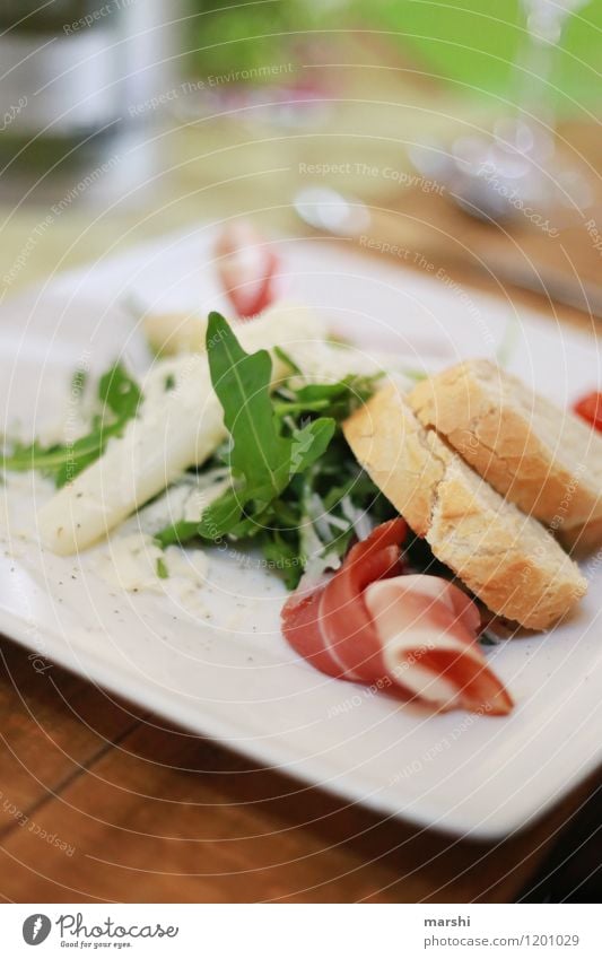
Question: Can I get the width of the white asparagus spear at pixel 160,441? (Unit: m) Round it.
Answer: Roughly 0.02 meters.

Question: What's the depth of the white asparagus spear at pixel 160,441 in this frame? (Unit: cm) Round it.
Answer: 41 centimeters from the camera.

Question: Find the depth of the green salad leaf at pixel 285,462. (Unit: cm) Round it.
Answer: It's 38 centimeters away.

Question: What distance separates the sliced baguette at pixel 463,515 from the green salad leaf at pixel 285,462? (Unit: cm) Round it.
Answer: The distance is about 5 centimeters.

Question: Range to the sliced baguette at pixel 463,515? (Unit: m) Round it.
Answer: It's about 0.37 meters away.

